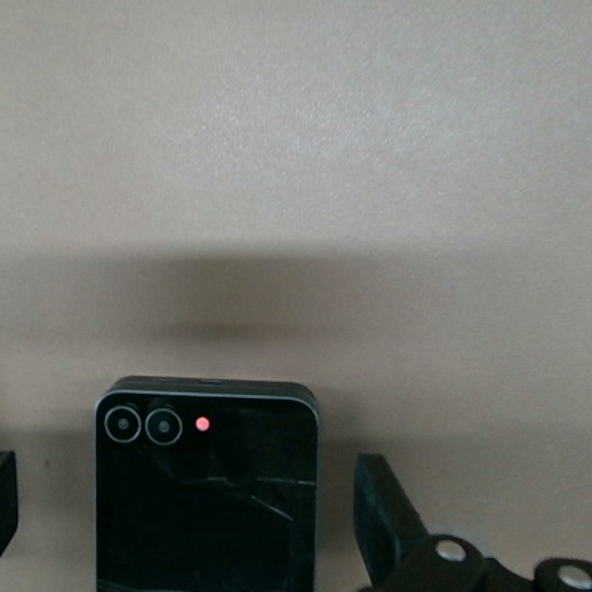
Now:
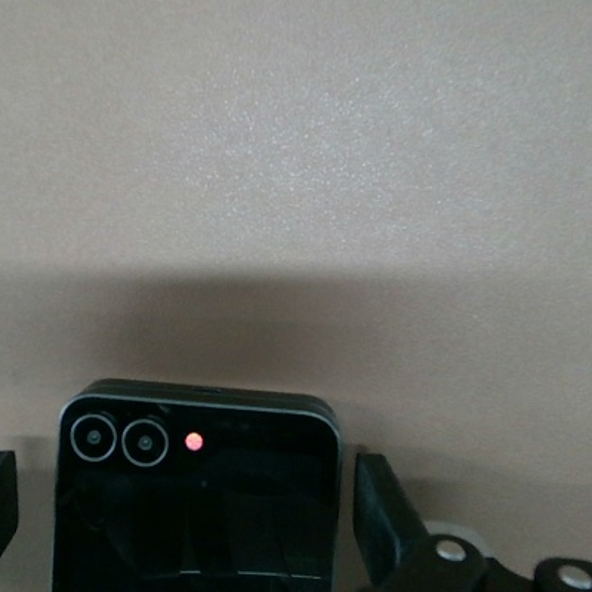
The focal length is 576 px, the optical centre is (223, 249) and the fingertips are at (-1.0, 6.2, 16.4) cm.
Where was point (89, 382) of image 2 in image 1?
[116, 378]
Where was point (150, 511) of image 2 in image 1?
[171, 479]
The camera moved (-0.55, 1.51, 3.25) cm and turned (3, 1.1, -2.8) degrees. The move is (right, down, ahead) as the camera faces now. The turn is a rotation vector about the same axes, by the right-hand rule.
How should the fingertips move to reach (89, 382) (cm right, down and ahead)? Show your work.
In image 1: (116, 378)
Lens distortion: small
With the camera's turn undone = (116, 378) rotated by (-3, -1.1, 2.8) degrees = (96, 405)
Parallax in y = 405 - 382 = 23 px
Pixels from centre = 405 - 249 = 156 px
Depth = (focal length * move down - pixels from centre * move ahead) / parallax = (576 * 1.51 - 156 * 3.25) / 23 = (869.76 - 507) / 23 = 362.76 / 23 = 15.8 cm
Right of the camera = (x - centre x) * depth / focal length = (89 - 223) * 15.8 / 576 = -3.7 cm
Down from the camera = (y - centre y) * depth / focal length = (382 - 249) * 15.8 / 576 = 3.6 cm
Offset = (right, down, depth) - fingertips = (-3.7, 3.6, 15.8) - (-1.0, 6.2, 16.4) = (-2.7, -2.6, -0.6) cm
Between the fingers? no
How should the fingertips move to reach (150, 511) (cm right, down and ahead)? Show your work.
In image 1: (171, 479)
Lens distortion: small
With the camera's turn undone = (171, 479) rotated by (-3, -1.1, 2.8) degrees = (146, 512)
Parallax in x = 146 - 150 = -4 px, too small to triangulate
Depth by eye ≈ 14.2 cm
Right of the camera = (x - centre x) * depth / focal length = (150 - 223) * 14.2 / 576 = -1.8 cm
Down from the camera = (y - centre y) * depth / focal length = (511 - 249) * 14.2 / 576 = 6.5 cm
Offset = (right, down, depth) - fingertips = (-1.8, 6.5, 14.2) - (-1.0, 6.2, 16.4) = (-0.8, 0.3, -2.2) cm
Between the fingers? yes
